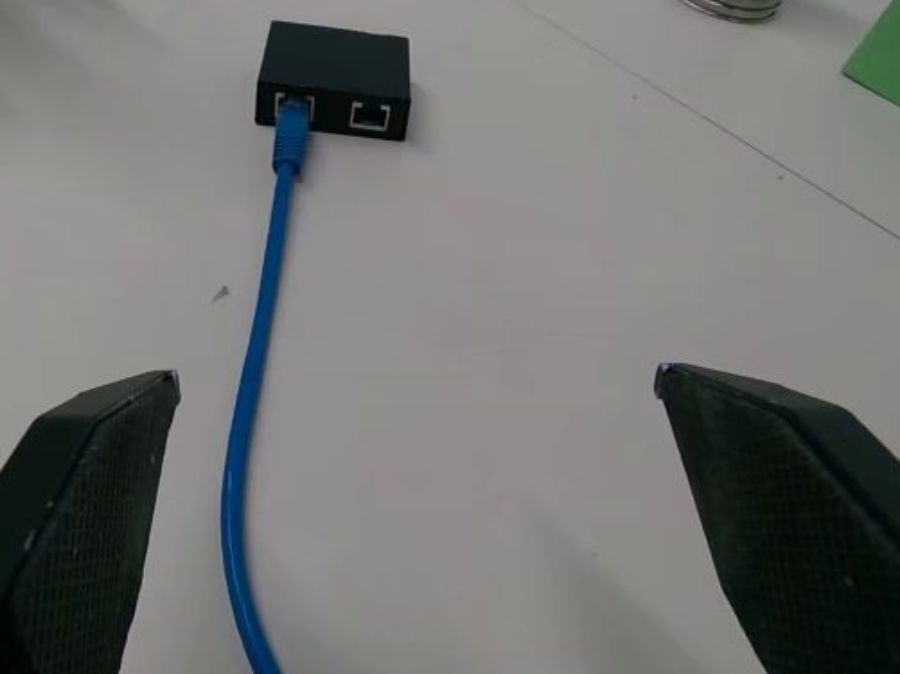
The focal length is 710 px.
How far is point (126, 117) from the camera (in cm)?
24.7
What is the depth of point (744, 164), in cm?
28.9
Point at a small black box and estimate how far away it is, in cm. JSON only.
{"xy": [351, 74], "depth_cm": 25.2}
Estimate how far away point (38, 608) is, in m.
0.060
